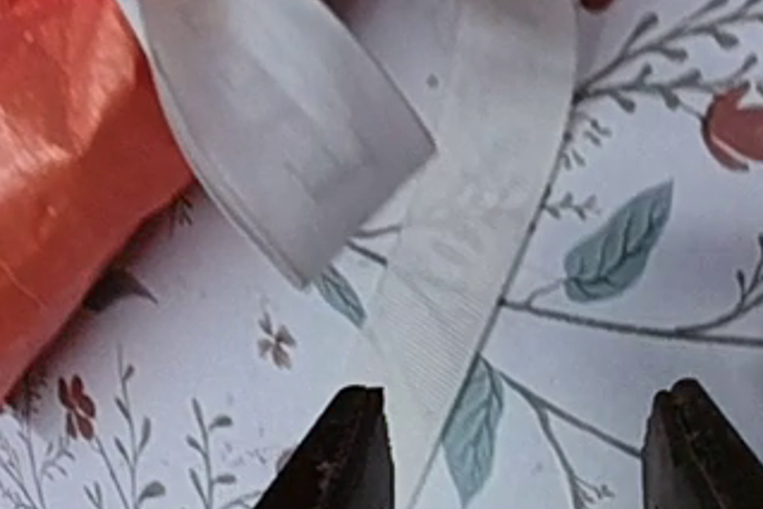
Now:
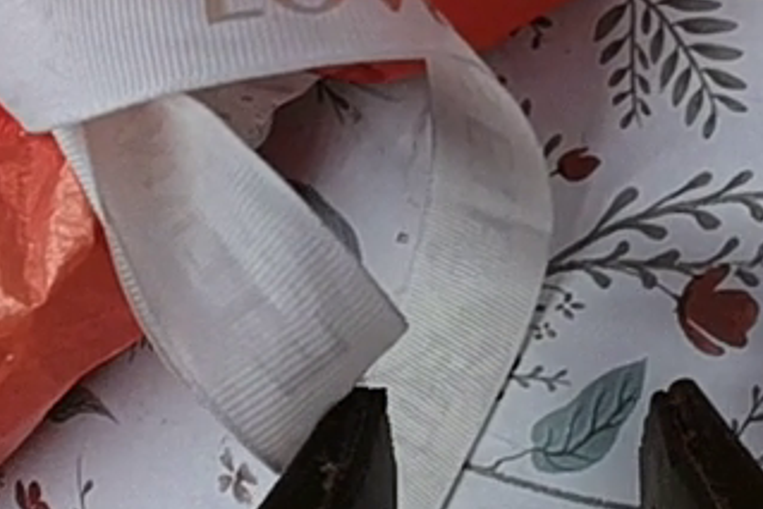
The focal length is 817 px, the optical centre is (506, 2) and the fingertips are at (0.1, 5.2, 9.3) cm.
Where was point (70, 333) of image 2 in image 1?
[112, 182]
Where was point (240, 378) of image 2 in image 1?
[273, 184]
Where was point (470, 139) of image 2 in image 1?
out of view
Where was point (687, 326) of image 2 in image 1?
[712, 144]
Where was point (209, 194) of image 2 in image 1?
[244, 15]
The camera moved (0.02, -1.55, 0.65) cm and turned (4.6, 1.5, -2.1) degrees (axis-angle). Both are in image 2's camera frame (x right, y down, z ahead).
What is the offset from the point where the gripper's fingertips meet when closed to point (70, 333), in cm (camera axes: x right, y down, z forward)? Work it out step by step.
In image 1: (112, 182)
Lens distortion: too large to triangulate
Estimated depth: about 10.7 cm
Right of the camera: about -6.8 cm
Down from the camera: about 5.1 cm
From the fingertips = (right, down, depth) - fingertips = (-6.8, 5.1, 10.7) - (0.1, 5.2, 9.3) = (-6.9, -0.1, 1.4) cm
Between the fingers? no
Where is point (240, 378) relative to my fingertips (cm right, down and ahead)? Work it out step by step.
In image 1: (273, 184)
Lens distortion: too large to triangulate
Estimated depth: about 7.9 cm
Right of the camera: about -2.9 cm
Down from the camera: about 4.1 cm
From the fingertips = (right, down, depth) - fingertips = (-2.9, 4.1, 7.9) - (0.1, 5.2, 9.3) = (-3.0, -1.1, -1.4) cm
Between the fingers? maybe
